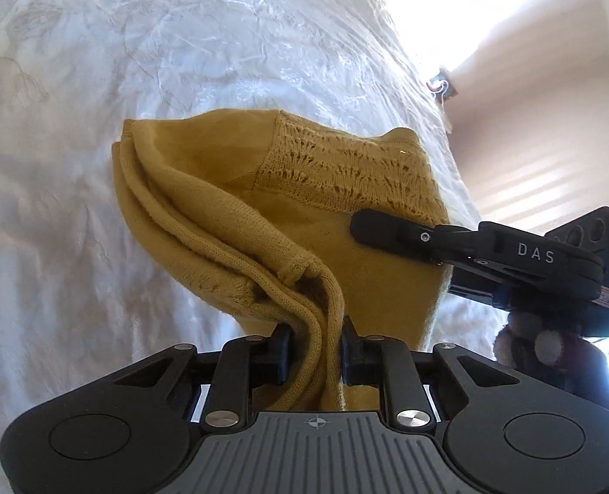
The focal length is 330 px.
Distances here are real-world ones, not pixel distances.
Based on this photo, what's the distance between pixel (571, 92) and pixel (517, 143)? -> 60.9cm
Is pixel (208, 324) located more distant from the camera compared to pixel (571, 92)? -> Nope
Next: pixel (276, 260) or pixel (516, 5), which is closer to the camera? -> Pixel (276, 260)
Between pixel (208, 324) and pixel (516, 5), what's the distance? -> 215.4cm
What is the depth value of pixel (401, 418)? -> 5.9cm
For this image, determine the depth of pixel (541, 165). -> 163.9cm
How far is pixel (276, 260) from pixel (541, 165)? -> 223.6cm
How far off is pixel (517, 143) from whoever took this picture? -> 175.8cm
